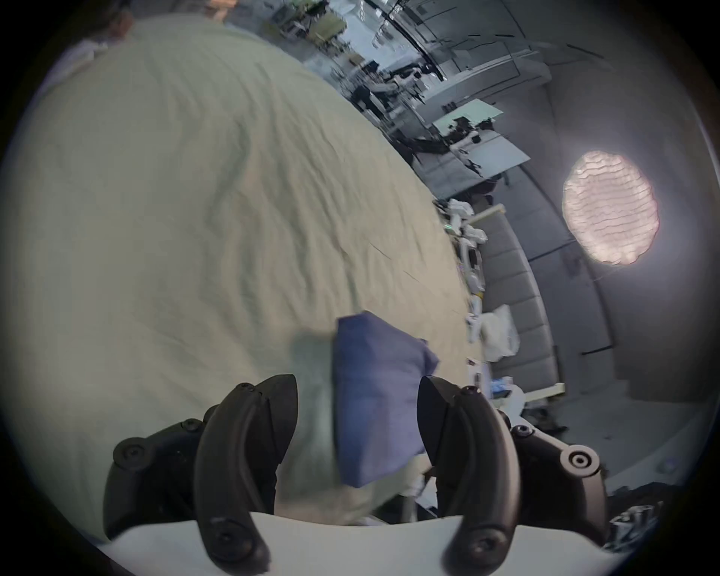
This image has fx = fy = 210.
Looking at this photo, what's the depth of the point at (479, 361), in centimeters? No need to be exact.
75 cm
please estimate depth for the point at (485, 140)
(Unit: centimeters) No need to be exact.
256 cm
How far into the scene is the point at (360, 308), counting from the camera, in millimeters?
266 mm
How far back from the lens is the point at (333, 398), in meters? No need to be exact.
0.19 m
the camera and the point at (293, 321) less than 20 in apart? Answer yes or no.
yes
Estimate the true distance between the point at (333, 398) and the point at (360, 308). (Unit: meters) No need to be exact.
0.12 m
